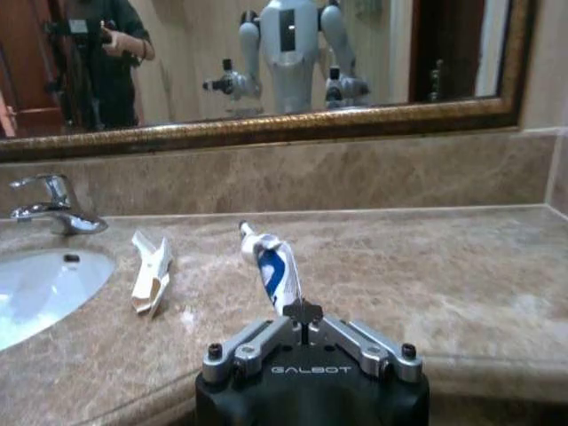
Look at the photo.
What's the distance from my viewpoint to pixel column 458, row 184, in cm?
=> 54.8 cm.
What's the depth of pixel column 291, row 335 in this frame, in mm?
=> 158 mm.
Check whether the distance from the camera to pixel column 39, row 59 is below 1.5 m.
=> No.
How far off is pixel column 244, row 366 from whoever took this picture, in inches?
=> 4.8 in.
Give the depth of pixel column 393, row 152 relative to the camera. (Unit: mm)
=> 555 mm.
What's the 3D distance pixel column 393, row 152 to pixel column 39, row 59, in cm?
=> 237.9 cm.
